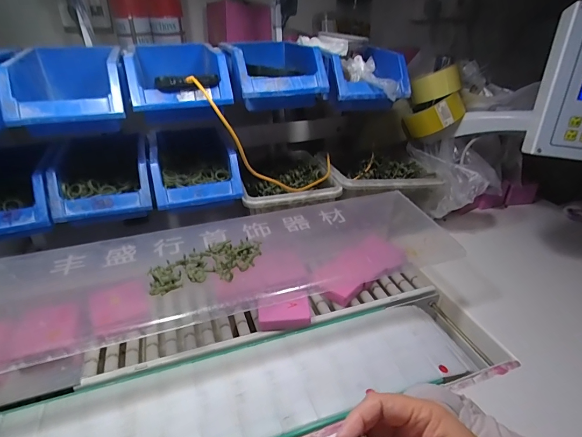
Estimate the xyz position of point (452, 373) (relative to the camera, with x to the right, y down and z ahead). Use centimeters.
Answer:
(18.7, 17.9, 40.7)

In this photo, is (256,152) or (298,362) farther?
(256,152)

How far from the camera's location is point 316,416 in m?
0.36

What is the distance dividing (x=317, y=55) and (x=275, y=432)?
0.46m

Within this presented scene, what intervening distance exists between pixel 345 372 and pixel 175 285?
216 mm

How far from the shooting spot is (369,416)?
0.24m

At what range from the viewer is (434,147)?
2.157 feet

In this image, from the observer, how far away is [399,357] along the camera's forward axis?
16.48 inches

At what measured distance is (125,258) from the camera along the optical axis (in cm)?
43.5

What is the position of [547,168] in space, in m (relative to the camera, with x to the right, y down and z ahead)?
(0.629, -0.123, 0.860)

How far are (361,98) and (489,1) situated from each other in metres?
0.67

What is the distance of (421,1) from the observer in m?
0.87

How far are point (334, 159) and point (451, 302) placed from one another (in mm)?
353

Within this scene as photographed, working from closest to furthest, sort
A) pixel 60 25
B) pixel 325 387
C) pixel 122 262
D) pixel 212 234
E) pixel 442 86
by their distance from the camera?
1. pixel 325 387
2. pixel 122 262
3. pixel 212 234
4. pixel 442 86
5. pixel 60 25

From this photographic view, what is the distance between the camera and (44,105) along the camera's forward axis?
400 mm

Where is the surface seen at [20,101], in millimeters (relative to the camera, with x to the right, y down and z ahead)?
(-304, -131, 394)

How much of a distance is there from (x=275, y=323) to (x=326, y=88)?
32.3 centimetres

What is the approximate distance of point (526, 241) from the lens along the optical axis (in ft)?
2.21

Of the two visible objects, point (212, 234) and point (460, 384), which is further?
point (212, 234)

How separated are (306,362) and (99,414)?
0.22 metres

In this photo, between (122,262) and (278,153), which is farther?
(278,153)

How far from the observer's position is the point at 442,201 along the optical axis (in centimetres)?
62.5

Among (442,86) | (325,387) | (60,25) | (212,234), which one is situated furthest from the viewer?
(60,25)
